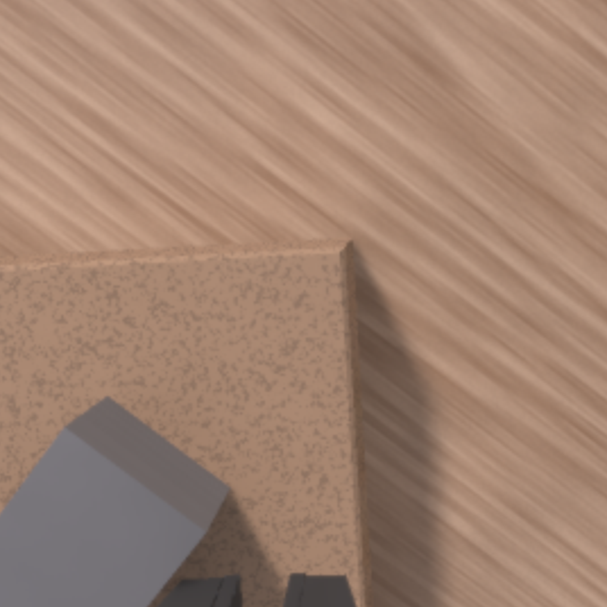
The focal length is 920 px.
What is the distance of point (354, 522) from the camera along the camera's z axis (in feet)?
0.478

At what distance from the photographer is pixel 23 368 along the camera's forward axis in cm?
14.8

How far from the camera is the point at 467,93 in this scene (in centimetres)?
16.7

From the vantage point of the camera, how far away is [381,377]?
175 millimetres

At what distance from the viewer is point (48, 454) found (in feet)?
0.420

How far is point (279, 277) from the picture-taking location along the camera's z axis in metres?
0.142
